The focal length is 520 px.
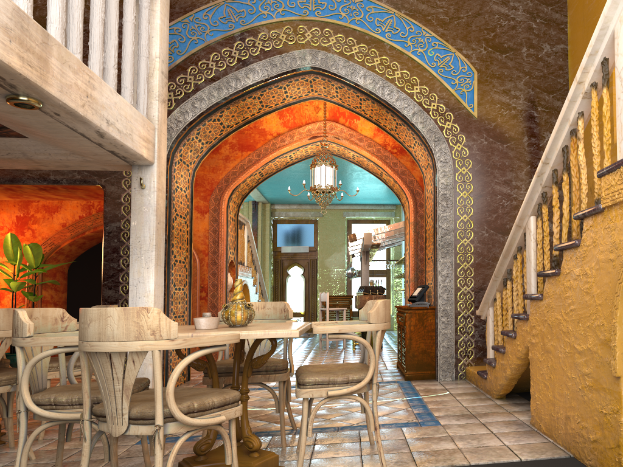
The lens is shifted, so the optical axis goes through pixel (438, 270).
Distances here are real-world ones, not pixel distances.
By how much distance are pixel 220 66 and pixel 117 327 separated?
565cm

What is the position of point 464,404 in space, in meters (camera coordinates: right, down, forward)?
(0.33, 1.46, 5.63)

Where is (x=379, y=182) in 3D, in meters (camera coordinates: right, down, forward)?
(-1.67, -2.50, 14.74)

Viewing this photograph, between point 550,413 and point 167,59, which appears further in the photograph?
point 167,59

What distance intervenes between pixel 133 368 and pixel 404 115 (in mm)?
5642

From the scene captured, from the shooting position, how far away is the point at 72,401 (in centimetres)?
297

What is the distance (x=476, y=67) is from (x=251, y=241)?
305 inches

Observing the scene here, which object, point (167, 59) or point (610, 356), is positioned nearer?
point (610, 356)

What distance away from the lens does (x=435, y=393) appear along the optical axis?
20.8ft

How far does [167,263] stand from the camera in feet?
22.4

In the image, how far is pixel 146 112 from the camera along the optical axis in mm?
4653

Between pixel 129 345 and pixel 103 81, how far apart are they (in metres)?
2.43

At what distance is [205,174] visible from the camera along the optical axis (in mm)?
9976

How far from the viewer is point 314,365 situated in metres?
4.00

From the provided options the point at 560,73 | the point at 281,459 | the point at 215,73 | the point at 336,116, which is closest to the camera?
the point at 281,459

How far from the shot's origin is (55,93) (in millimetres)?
3209

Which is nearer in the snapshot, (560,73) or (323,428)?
(323,428)

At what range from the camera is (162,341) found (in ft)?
8.30

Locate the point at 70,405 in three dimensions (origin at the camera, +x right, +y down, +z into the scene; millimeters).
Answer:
(-2090, 779, 2981)

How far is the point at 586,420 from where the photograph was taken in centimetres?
358

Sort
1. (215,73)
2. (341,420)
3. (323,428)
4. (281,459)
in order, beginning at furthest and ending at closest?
1. (215,73)
2. (341,420)
3. (323,428)
4. (281,459)

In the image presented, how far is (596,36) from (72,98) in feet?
11.4

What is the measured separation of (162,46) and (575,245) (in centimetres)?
434
